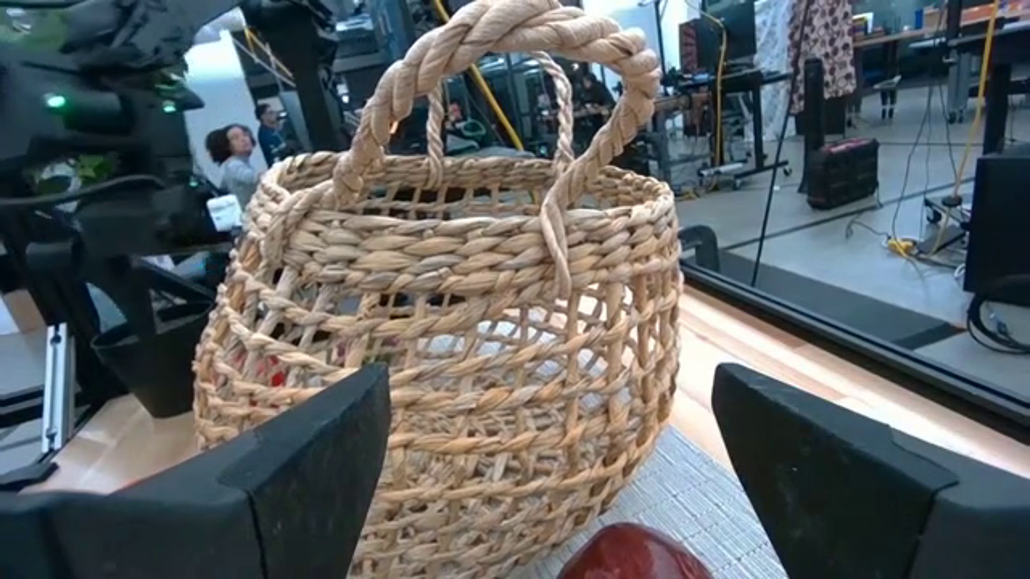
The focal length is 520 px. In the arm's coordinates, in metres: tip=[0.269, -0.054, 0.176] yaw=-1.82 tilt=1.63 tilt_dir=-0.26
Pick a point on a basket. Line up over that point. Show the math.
Basket: pixel (459, 322)
Where the gripper would land: below the picture
Gap right in the picture ≈ -0.030 m
Gap up in the picture ≈ 0.065 m
Picture right, in the arm's axes = (cos(yaw), sin(yaw)) = (cos(-1.82), sin(-1.82)) = (-0.247, -0.969)
Picture up, in the arm's axes = (-sin(yaw), cos(yaw)) = (0.969, -0.247)
Move = gap right · picture right + gap up · picture up = -0.030 · (-0.247, -0.969) + 0.065 · (0.969, -0.247) = (0.070, 0.013) m
Target = tip + move = (0.269, -0.054) + (0.070, 0.013) = (0.339, -0.041) m
Length of the move = √(0.070² + 0.013²) = 0.071 m
Lined up before the move (within 0.02 m)? 0.071 ≥ 0.02, so no
